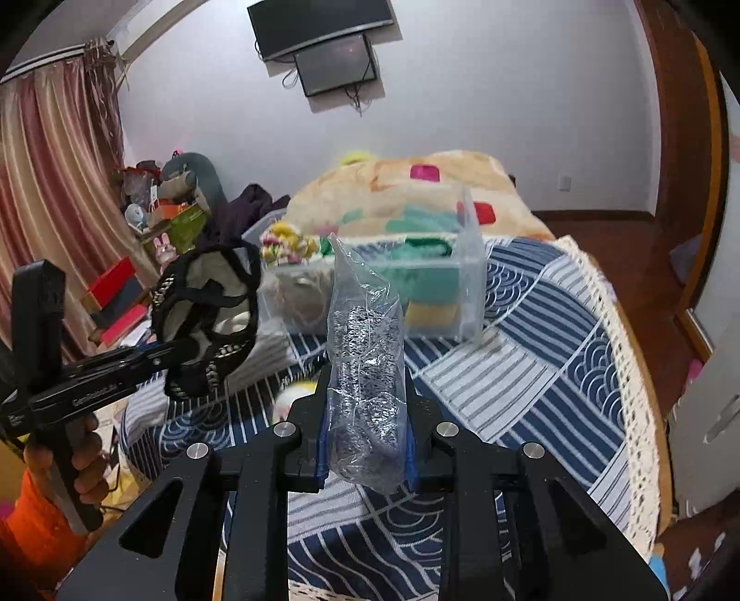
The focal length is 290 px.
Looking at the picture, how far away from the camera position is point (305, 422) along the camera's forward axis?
8.2cm

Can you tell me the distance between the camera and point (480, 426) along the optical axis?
0.507 feet

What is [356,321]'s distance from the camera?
0.369 feet

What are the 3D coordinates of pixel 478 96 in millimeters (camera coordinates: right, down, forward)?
(618, -1112, 1111)

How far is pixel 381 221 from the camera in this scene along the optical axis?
18.53 inches

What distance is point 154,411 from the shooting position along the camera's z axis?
0.710 ft

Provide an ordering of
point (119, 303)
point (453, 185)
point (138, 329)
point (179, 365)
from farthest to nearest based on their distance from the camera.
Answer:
point (119, 303) > point (138, 329) > point (453, 185) > point (179, 365)

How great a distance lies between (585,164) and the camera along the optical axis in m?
1.187

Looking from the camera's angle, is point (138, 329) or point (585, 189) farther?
point (585, 189)

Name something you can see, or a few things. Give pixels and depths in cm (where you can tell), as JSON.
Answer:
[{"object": "bed", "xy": [532, 361], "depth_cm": 17.7}, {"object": "clear plastic bag", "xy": [366, 352]}]

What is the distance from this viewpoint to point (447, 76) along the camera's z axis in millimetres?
1073

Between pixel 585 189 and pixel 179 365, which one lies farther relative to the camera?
pixel 585 189

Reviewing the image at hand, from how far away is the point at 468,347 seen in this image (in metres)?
0.205

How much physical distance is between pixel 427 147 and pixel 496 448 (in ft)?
5.313

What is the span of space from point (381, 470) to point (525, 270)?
237 mm

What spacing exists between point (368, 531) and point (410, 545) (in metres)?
0.023

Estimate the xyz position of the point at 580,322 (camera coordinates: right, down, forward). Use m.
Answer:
(0.174, 0.012, 0.179)

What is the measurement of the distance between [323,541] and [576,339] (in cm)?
21.5
